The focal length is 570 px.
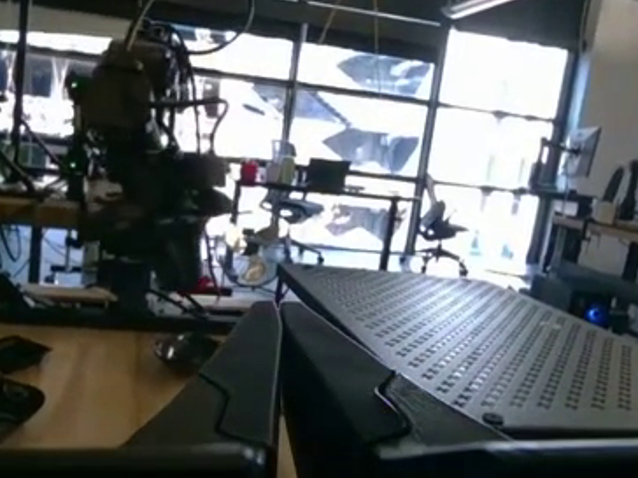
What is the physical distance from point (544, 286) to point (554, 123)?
180.4cm

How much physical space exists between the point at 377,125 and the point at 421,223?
92.1 cm

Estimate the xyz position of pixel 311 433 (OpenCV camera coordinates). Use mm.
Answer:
(-1, 28, 83)

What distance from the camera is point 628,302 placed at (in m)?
3.853

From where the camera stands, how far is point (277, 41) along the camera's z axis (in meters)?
4.637

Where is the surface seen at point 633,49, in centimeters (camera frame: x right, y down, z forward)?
(250.5, -152.7, 495.6)

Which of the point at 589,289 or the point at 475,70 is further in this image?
the point at 475,70

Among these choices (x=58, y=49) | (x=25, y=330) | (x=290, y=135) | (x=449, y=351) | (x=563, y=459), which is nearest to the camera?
(x=563, y=459)

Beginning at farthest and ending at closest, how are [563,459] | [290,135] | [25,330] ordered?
[290,135] > [25,330] > [563,459]

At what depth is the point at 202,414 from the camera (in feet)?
0.207

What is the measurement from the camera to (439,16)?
496.5 centimetres

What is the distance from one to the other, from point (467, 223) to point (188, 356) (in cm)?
473.7

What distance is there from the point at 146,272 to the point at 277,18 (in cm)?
426.7

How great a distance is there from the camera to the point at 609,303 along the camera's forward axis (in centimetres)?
393.4

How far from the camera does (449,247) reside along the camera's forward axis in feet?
16.844

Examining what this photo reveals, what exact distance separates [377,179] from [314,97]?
874 mm

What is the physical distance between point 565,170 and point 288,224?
2212 mm

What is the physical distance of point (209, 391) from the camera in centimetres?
6.9

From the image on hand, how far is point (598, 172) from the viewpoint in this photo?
193.40 inches

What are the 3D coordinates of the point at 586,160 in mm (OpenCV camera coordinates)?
(1965, -589, 4550)

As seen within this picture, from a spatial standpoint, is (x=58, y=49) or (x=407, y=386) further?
(x=58, y=49)

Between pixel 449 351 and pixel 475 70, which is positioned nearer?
pixel 449 351

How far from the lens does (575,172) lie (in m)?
4.651
